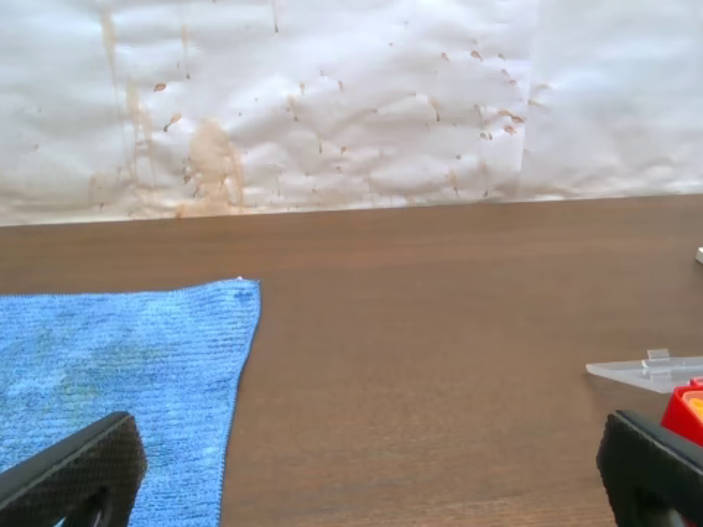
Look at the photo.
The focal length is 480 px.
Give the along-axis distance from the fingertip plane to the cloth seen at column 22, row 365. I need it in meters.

0.203

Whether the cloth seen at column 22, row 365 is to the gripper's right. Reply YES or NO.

NO

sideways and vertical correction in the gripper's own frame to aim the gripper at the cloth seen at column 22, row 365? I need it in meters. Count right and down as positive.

(-0.275, 0.158)

